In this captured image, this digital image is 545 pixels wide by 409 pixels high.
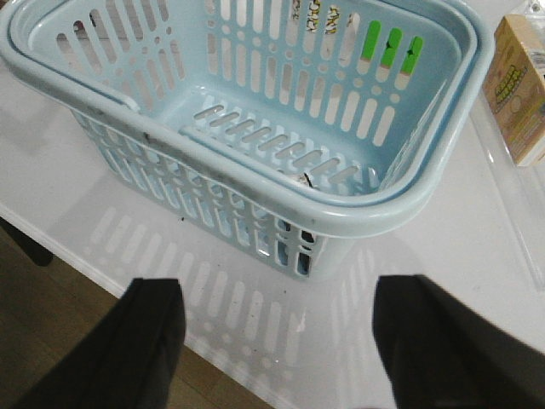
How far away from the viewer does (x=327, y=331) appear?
36.6cm

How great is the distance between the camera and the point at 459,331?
0.270 ft

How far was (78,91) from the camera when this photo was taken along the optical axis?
0.258 metres

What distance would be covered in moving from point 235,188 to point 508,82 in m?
0.392

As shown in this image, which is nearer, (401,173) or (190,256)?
(401,173)

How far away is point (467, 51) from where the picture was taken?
0.295 metres

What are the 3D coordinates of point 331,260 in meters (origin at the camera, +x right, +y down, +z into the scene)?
(0.048, 0.051, 0.327)

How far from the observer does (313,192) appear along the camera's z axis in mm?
222

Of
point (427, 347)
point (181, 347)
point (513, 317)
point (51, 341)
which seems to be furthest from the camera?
point (51, 341)

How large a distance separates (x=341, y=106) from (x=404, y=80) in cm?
6.8

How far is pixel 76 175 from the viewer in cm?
44.6

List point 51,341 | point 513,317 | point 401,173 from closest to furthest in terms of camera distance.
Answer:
point 401,173
point 513,317
point 51,341

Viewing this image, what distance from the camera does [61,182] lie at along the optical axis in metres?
0.441

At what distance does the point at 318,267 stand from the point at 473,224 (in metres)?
0.194

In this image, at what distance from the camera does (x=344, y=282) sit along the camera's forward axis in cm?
39.1

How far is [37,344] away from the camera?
1.097 meters

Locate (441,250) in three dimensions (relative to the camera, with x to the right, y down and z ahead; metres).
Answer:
(0.168, 0.055, 0.413)

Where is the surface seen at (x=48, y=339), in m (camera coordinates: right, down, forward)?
(-0.580, 0.379, 1.107)

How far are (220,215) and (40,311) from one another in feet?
3.347

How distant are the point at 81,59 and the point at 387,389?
14.57 inches

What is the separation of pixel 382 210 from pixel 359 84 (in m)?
0.228

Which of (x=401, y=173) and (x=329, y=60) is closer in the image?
(x=401, y=173)
